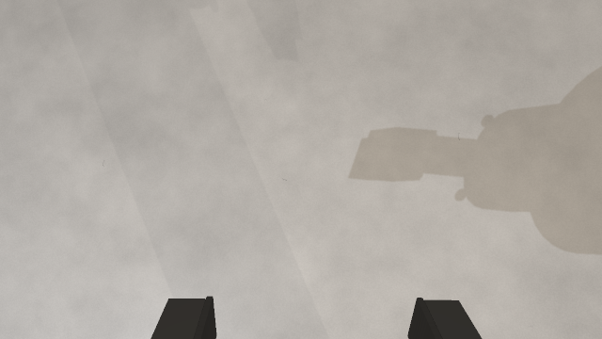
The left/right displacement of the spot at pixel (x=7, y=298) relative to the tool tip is 0.194 metres to the left.
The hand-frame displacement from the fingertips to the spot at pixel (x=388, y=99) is 0.056 metres to the right, 0.043 metres up and 0.131 metres forward.
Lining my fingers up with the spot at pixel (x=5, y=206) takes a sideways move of 0.203 metres to the left.
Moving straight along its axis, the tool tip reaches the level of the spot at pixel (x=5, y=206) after 0.119 metres.
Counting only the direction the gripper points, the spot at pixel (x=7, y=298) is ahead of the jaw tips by 0.086 metres.
